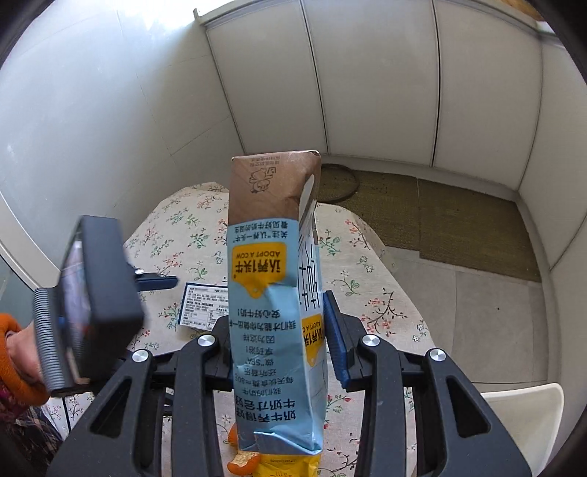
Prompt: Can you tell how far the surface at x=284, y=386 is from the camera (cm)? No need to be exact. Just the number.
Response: 6

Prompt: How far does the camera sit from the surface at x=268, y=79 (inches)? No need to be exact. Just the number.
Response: 26

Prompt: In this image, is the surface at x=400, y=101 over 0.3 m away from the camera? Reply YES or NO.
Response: YES

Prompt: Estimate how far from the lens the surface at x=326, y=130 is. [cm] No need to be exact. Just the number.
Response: 74

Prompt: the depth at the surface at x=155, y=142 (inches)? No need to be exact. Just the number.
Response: 22

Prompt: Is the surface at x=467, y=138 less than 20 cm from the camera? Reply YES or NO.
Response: NO

